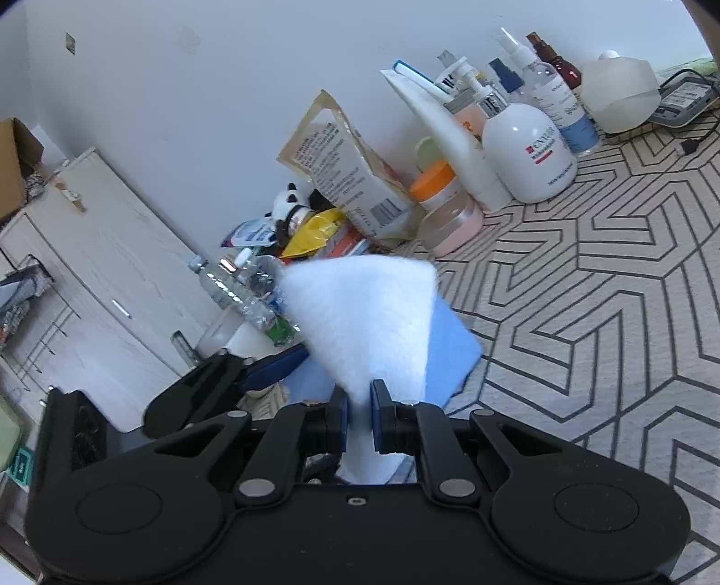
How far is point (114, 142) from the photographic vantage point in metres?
0.849

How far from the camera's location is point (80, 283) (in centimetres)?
82.9

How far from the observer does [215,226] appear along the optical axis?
3.123 ft

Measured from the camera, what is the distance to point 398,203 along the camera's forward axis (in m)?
0.422

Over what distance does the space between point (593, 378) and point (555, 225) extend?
0.146m

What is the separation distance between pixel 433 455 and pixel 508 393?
0.117m

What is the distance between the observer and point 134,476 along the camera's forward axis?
0.048 metres

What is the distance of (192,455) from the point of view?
68mm

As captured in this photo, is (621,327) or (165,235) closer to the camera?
(621,327)

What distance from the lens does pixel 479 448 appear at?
0.076 meters

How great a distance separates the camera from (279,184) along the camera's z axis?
0.712 metres

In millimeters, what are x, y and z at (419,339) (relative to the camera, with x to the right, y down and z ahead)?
(24, 19, 136)

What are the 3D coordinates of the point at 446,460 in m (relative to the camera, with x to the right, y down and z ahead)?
(0.018, 0.034, 0.063)

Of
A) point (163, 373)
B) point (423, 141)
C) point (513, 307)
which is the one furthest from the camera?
point (163, 373)

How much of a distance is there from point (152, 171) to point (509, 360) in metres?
1.103

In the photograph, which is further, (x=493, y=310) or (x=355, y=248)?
(x=355, y=248)

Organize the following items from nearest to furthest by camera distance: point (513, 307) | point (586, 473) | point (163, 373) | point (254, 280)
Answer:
point (586, 473) < point (513, 307) < point (254, 280) < point (163, 373)

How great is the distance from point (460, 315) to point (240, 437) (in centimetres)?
20.3

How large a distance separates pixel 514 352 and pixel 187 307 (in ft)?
3.684

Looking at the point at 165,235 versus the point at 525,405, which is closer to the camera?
the point at 525,405

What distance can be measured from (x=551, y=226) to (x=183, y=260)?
1.171 m

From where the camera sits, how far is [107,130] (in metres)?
0.818

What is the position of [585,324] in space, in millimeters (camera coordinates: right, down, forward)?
(119, 15, 151)
